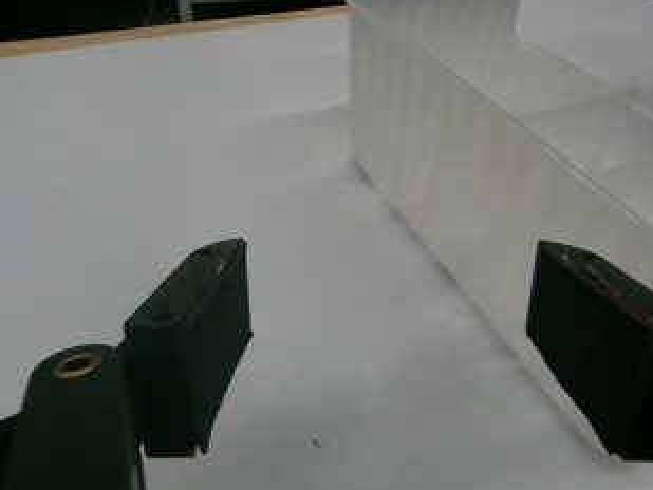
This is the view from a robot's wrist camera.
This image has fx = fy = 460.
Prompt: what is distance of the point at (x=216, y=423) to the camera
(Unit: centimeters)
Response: Looks like 17 cm.

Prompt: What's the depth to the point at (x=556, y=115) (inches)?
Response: That's 9 in.

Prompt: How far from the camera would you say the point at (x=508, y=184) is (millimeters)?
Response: 158 mm from the camera.

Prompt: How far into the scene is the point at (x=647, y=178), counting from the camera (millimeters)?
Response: 202 mm, roughly.

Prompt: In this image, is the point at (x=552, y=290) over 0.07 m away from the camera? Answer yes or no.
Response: yes

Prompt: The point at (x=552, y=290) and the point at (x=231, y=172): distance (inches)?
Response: I get 8 in.

